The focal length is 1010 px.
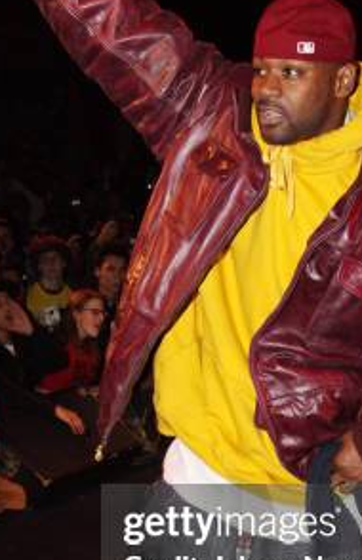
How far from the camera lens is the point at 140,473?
5982mm

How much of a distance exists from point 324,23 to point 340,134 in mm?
236

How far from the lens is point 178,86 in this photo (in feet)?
8.01

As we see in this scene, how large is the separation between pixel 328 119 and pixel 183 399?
744 millimetres

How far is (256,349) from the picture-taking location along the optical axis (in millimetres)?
2271

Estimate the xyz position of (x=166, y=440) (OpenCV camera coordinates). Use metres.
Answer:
(-0.09, 0.99, 6.12)

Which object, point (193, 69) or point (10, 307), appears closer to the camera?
point (193, 69)

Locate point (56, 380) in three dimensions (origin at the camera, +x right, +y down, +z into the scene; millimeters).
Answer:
(-749, 602, 6029)

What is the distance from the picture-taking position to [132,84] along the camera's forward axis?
2446 mm

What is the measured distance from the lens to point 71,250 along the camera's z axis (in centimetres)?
720

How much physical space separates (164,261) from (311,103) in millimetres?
485

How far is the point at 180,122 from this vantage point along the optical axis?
2.48m

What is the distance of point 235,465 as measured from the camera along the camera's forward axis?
7.77ft

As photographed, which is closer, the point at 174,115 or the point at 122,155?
the point at 174,115

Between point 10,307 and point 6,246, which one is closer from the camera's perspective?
point 10,307

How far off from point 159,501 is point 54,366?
3.59 m

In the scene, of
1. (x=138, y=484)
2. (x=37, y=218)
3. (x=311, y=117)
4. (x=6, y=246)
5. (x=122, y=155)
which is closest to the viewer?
(x=311, y=117)

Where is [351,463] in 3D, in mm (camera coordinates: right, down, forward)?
(372, 401, 2168)

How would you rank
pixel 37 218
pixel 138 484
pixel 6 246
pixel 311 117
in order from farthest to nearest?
1. pixel 37 218
2. pixel 6 246
3. pixel 138 484
4. pixel 311 117

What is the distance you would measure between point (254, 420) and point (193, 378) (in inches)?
8.0

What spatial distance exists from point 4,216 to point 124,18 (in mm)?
5429

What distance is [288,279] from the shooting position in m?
2.28

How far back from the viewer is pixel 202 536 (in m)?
2.42
